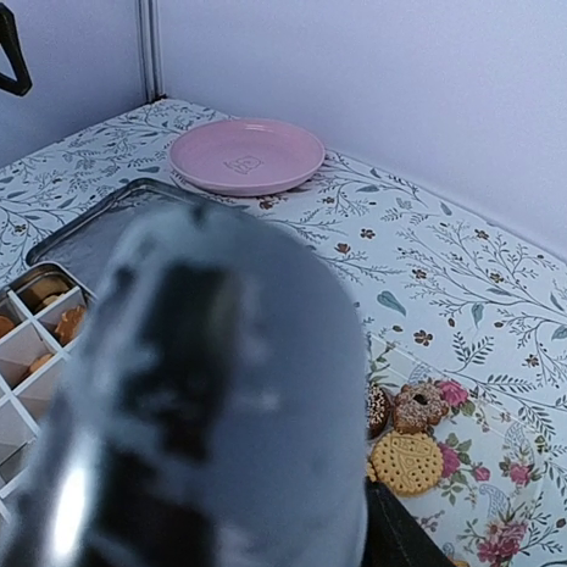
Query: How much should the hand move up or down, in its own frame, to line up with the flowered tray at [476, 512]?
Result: Move the gripper 0.140 m down.
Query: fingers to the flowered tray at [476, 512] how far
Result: I estimate 0.208 m.
